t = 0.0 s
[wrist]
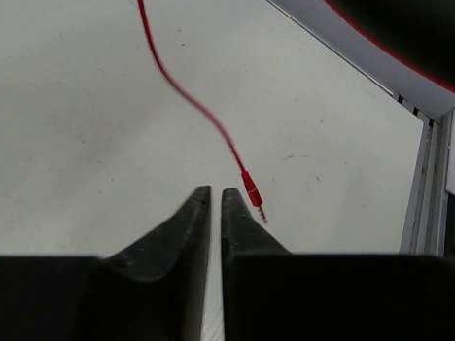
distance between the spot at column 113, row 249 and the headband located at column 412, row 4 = 8.8 inches
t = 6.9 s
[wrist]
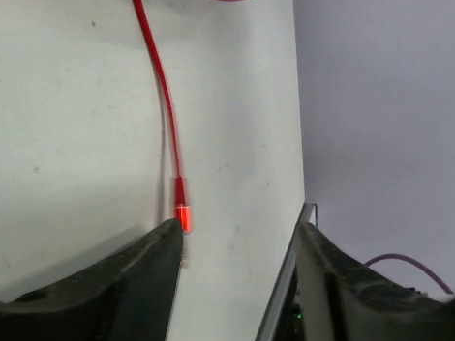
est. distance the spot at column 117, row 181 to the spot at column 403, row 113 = 21.7 inches
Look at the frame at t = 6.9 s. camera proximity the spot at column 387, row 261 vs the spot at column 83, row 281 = the spot at column 83, row 281
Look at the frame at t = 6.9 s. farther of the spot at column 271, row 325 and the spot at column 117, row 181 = the spot at column 271, row 325
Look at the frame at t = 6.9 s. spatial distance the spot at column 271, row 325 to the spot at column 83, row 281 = 11.5 inches
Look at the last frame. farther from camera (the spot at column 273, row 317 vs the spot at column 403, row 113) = the spot at column 403, row 113
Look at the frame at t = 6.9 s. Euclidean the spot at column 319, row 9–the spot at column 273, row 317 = 17.7 inches
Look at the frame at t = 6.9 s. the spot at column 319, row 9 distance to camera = 22.5 inches
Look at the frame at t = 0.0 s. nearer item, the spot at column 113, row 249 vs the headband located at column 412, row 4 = the headband located at column 412, row 4
